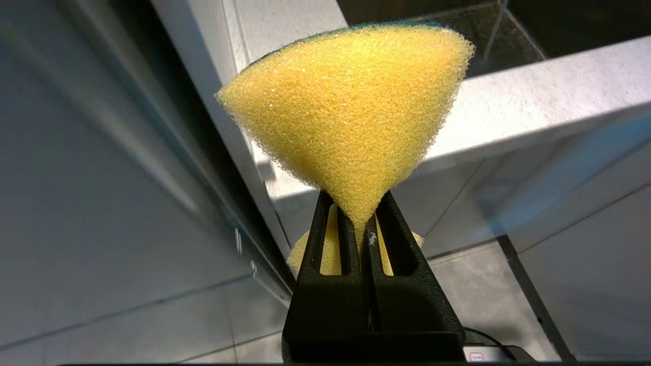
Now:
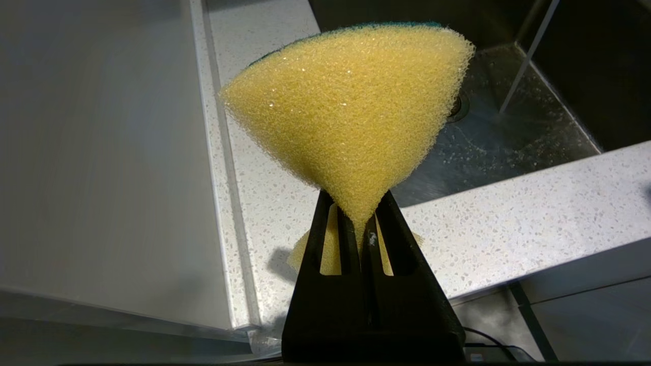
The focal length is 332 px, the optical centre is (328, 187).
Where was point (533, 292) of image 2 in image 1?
[520, 241]
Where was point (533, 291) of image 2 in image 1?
[520, 240]
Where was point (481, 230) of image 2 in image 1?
[456, 112]
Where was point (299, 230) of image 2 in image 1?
hidden
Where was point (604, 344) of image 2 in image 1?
[580, 275]
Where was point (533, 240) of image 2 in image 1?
[499, 118]
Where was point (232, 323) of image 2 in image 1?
[254, 160]
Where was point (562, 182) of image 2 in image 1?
[525, 78]
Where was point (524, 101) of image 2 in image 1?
[504, 47]
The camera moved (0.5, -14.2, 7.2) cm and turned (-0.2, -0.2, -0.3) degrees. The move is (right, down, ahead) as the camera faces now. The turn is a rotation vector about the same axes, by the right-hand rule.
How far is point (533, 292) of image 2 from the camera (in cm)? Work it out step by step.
In image 1: (520, 241)
Lens distortion: small
Without the rotation = (520, 241) rotated by (0.2, 0.2, 0.3) degrees = (521, 241)
Disparity in y = 241 - 292 = -51 px
Pixels from centre = 241 - 187 = 54 px
Depth = (focal length * move down - pixels from centre * move ahead) / disparity = (332 * (-14.2) - 54 * 7.2) / (-51) = (-4714.4 - 388.8) / (-51) = -5103.2 / (-51) = 100.1 cm
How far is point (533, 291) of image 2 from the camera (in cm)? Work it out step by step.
In image 1: (520, 240)
Lens distortion: small
Without the rotation = (520, 240) rotated by (0.2, 0.2, 0.3) degrees = (521, 240)
Disparity in y = 240 - 291 = -51 px
Pixels from centre = 240 - 187 = 53 px
Depth = (focal length * move down - pixels from centre * move ahead) / disparity = (332 * (-14.2) - 53 * 7.2) / (-51) = (-4714.4 - 381.6) / (-51) = -5096 / (-51) = 99.9 cm
